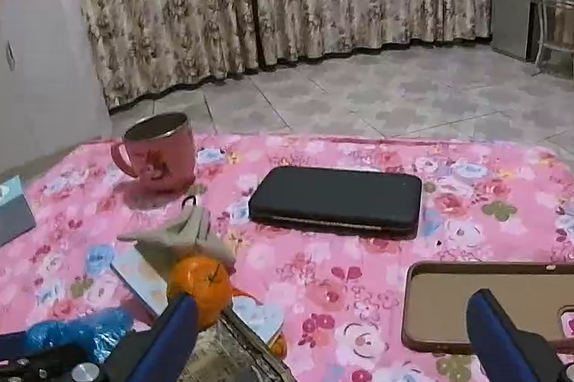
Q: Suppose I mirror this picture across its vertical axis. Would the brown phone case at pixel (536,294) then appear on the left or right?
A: left
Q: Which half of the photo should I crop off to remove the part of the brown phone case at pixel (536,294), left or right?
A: right
